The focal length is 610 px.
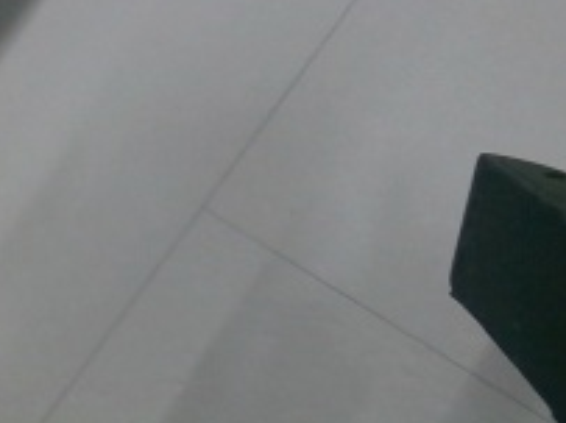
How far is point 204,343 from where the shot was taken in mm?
145

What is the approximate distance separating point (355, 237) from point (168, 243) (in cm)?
4.8

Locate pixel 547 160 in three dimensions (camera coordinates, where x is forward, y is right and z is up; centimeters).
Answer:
(14.5, 5.6, 1.1)

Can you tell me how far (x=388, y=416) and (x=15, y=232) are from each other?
115 mm

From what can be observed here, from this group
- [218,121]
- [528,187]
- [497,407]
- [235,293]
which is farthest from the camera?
[218,121]

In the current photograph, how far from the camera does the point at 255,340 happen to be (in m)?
0.143

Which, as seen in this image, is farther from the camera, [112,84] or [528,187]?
[112,84]

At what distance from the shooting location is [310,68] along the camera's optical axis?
0.169 meters

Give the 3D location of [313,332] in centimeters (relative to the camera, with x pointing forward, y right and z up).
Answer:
(14.1, 0.6, -2.8)

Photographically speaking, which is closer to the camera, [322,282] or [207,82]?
[322,282]

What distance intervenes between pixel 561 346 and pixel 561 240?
13mm

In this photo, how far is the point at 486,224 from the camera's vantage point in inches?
3.79

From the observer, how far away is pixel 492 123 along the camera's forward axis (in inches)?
5.97

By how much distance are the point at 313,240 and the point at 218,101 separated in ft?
0.166

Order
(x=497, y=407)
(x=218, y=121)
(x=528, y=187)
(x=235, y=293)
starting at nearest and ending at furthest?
(x=528, y=187) < (x=497, y=407) < (x=235, y=293) < (x=218, y=121)

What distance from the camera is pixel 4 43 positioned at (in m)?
0.202

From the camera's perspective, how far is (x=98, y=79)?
186 mm

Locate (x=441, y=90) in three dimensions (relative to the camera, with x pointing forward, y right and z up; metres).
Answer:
(0.158, 0.037, 0.029)

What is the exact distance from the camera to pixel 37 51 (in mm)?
197

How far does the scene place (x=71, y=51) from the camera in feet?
0.633

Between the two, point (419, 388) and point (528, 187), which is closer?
point (528, 187)

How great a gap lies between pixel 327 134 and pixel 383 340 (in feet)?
0.177
